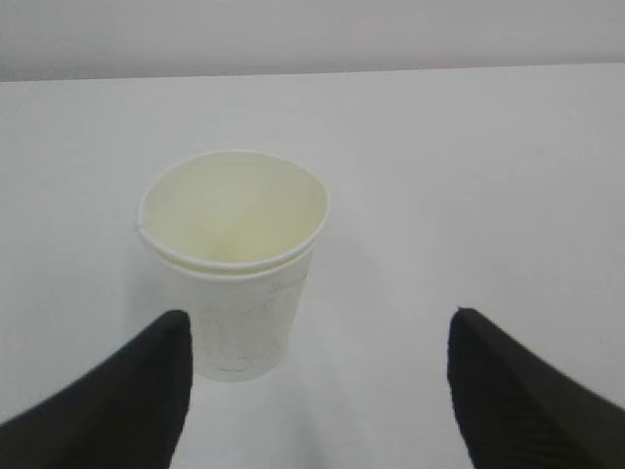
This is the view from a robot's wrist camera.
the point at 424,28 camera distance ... 51.7 cm
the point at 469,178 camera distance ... 36.7 cm
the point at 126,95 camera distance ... 40.6 cm
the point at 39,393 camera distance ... 20.3 cm
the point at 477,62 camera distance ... 56.5 cm
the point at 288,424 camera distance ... 20.5 cm
